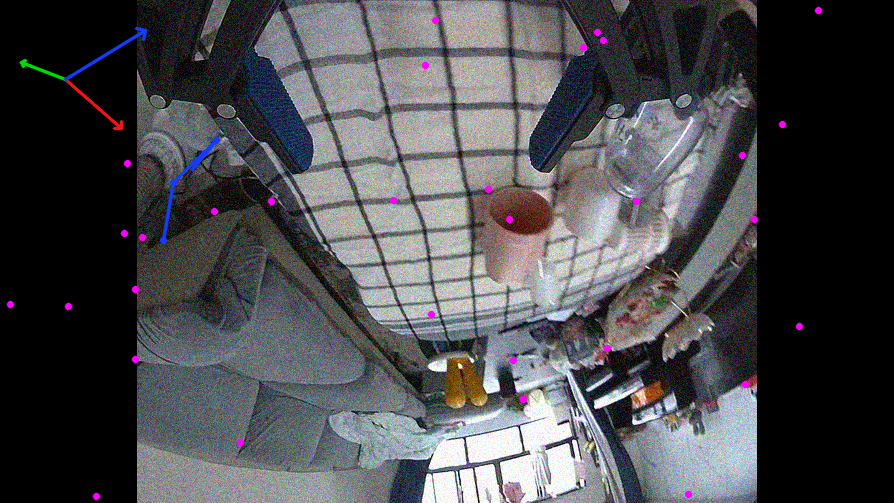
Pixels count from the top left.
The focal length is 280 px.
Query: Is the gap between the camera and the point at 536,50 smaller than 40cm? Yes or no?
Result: Yes
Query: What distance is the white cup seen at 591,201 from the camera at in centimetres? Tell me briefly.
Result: Looks like 27.6cm.
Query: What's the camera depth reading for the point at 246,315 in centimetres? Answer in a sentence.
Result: The point at 246,315 sits about 41.7cm away.
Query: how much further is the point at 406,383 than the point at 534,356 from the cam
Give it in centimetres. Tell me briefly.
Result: About 80.0cm further away.
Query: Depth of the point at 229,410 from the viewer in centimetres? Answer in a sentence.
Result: I'd say 81.4cm.
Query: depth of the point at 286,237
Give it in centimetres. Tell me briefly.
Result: About 90.2cm.
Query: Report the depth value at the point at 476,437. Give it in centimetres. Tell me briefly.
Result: 395.8cm or so.
